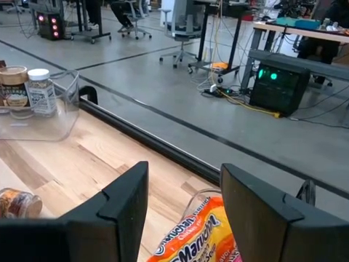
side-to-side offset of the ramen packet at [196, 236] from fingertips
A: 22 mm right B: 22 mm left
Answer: A
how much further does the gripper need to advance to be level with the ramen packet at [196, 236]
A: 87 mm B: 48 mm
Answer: A
